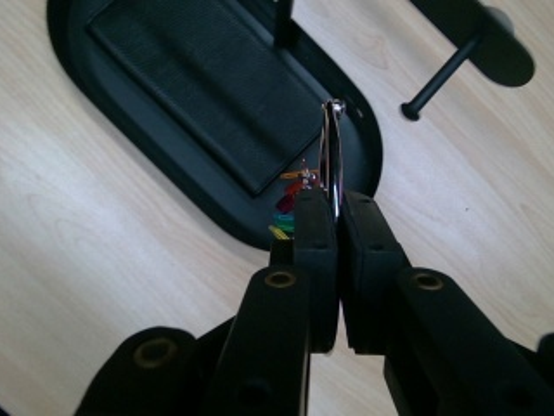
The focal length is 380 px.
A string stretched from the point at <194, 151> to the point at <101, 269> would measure 12.3 cm.
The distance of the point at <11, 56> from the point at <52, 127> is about 6.5 cm.
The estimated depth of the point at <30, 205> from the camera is 31.7 cm.
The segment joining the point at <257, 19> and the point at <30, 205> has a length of 24.0 cm.
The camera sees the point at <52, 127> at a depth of 31.7 cm.
